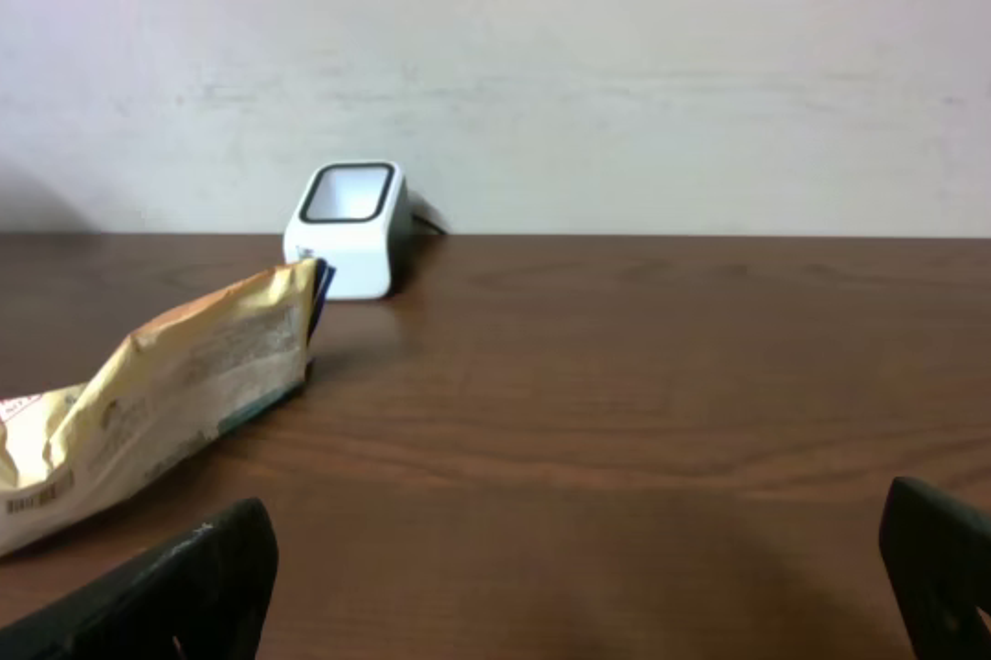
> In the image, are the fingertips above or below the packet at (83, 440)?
Below.
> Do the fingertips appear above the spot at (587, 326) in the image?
No.
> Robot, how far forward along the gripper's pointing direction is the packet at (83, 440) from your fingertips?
~16.1 cm.
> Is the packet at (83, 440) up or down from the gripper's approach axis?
Down.
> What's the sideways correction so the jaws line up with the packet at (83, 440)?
23.2 cm left.
